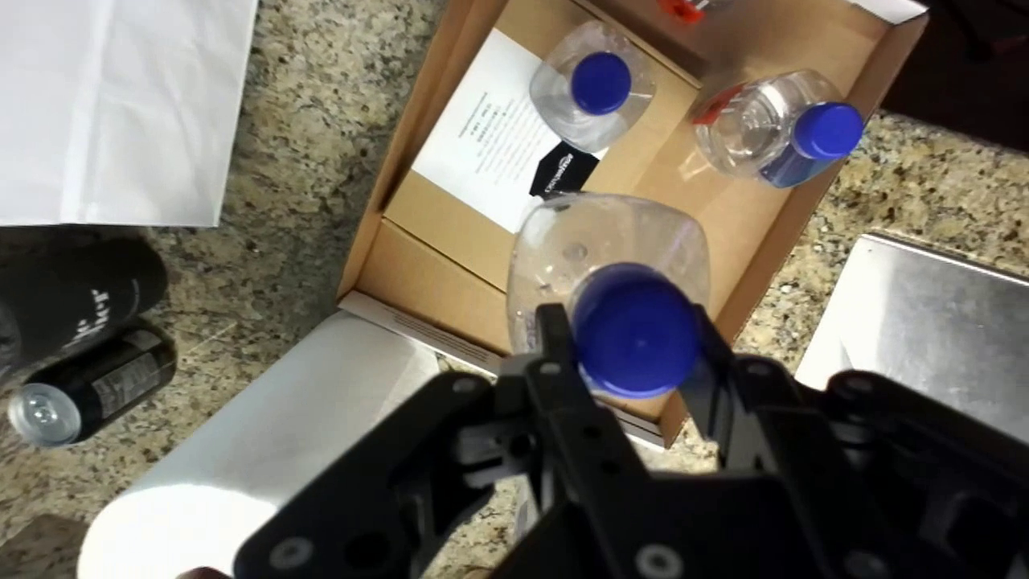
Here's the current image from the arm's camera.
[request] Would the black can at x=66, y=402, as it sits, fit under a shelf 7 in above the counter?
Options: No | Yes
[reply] Yes
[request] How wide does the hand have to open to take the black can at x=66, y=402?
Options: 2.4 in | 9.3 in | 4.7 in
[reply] 2.4 in
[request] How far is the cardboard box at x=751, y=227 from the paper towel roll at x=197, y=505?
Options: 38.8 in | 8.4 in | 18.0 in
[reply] 18.0 in
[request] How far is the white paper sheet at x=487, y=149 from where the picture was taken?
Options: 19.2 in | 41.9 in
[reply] 19.2 in
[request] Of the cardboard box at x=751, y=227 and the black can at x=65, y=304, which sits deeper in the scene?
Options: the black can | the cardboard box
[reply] the cardboard box
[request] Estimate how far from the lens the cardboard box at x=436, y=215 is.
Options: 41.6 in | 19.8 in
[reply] 19.8 in
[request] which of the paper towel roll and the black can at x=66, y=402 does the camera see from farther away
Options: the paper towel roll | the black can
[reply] the black can
